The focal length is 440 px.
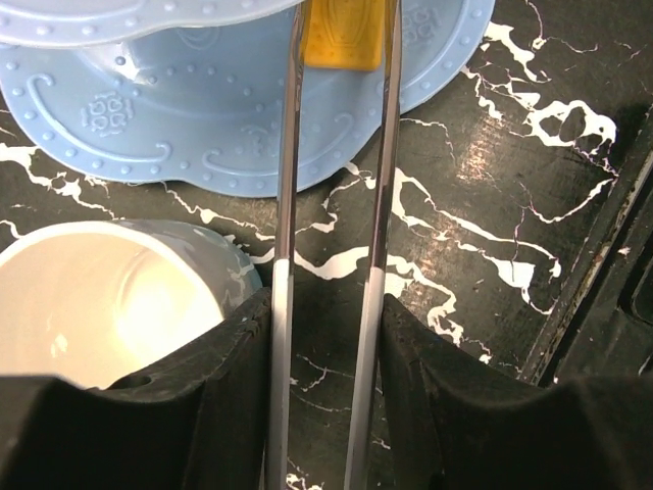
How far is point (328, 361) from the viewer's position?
8.74 inches

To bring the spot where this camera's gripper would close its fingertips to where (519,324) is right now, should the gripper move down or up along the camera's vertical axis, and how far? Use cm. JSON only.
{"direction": "down", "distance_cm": 2.0}

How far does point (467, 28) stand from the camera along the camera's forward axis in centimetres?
19.1

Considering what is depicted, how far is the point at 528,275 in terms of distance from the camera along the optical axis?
217 millimetres

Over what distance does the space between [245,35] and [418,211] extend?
118mm

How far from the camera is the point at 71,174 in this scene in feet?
0.72

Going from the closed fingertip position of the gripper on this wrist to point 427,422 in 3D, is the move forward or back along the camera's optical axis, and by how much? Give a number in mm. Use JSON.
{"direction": "back", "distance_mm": 82}

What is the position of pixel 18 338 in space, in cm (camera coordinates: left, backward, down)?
(10.3, -14.7, 3.1)

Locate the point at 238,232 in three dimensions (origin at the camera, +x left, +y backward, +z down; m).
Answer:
(0.043, -0.219, -0.006)

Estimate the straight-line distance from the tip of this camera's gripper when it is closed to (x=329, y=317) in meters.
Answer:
0.07

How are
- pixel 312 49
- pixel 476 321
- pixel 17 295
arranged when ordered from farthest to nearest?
pixel 476 321
pixel 312 49
pixel 17 295

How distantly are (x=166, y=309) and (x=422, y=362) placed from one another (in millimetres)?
160

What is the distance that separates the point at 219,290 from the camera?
0.14 meters

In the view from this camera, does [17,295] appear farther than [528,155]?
No

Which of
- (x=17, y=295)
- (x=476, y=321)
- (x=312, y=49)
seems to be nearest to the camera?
(x=17, y=295)

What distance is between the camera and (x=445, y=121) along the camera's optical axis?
21.3 cm

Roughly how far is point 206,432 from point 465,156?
0.19m

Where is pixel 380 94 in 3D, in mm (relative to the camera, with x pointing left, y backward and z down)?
(-24, -198, -68)

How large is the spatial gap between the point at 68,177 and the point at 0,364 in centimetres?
10.8

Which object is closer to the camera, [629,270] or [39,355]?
[39,355]

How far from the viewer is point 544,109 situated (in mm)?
211

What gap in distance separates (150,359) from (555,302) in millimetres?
202

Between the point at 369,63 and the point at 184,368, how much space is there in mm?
160

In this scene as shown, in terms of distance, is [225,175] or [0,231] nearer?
[225,175]

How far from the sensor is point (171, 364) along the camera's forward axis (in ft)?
0.28

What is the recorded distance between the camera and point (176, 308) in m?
0.21

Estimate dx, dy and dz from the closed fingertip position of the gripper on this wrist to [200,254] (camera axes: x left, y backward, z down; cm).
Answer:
(4.3, -0.2, -1.6)
